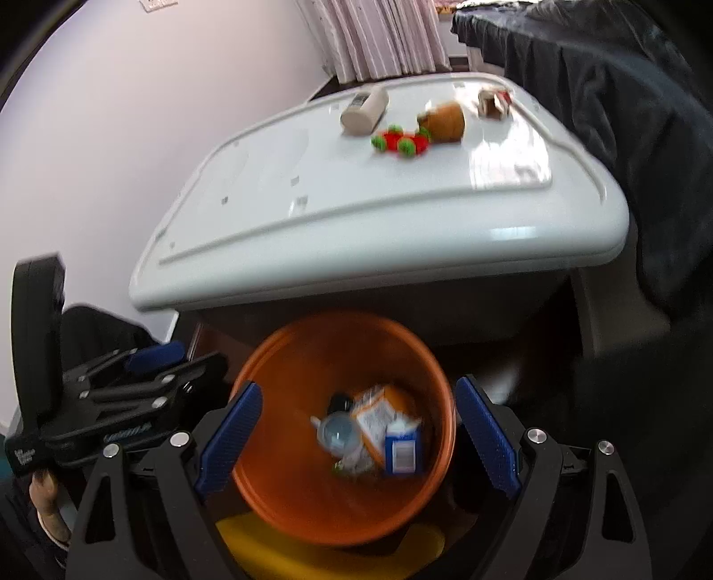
[request] Length of the straight line joining the spot at pixel (516,133) and the orange bin seen at (293,504) (cm)?
[reply] ~50.7 centimetres.
[request] Give the pixel coordinates of a beige bottle.
[reply] (366,109)
[request] What depth would a depth sensor at the camera report for the red-green toy (cm)?
[reply] ~24.4 centimetres.
